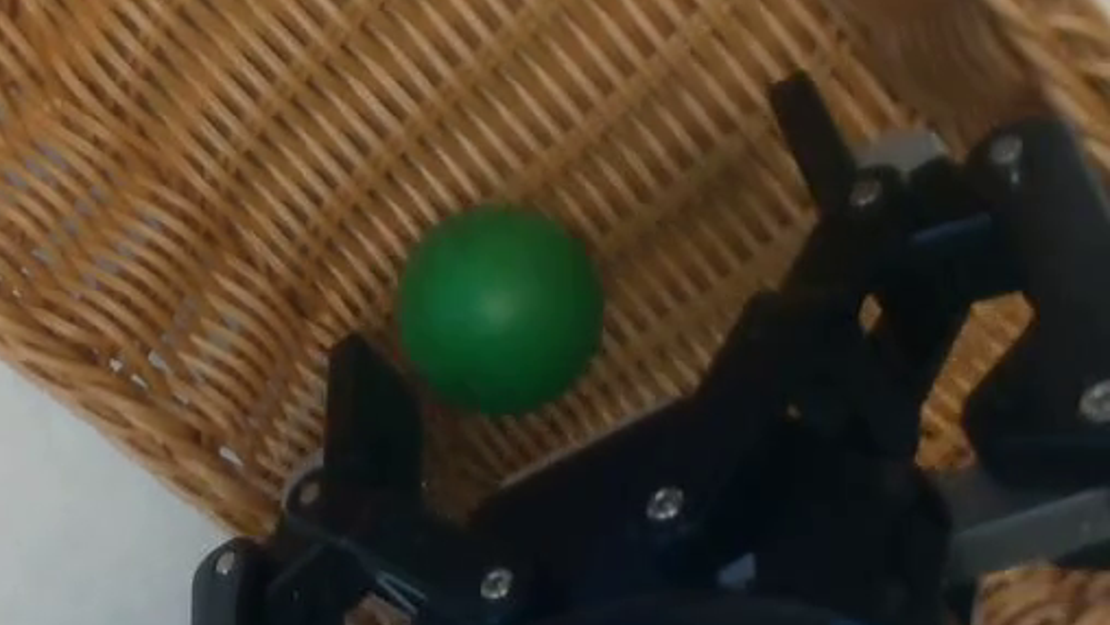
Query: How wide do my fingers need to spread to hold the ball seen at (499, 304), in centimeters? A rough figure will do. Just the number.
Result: 4
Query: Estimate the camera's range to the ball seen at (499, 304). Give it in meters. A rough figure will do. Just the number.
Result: 0.27
